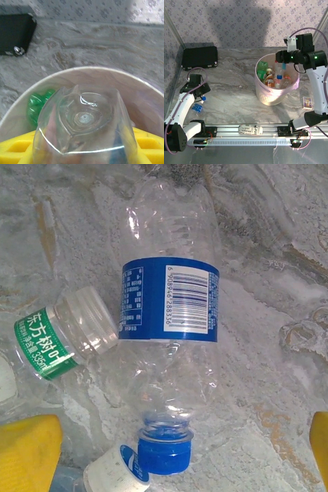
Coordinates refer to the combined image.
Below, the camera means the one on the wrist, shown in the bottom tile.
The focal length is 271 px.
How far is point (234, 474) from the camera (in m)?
0.188
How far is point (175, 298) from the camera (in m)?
0.134
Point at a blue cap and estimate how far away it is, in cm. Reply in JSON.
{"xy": [164, 455], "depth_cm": 14.2}
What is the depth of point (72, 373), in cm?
18.5
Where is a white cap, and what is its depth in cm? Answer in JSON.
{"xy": [114, 475], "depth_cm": 14.0}
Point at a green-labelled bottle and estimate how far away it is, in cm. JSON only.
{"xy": [60, 337], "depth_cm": 14.5}
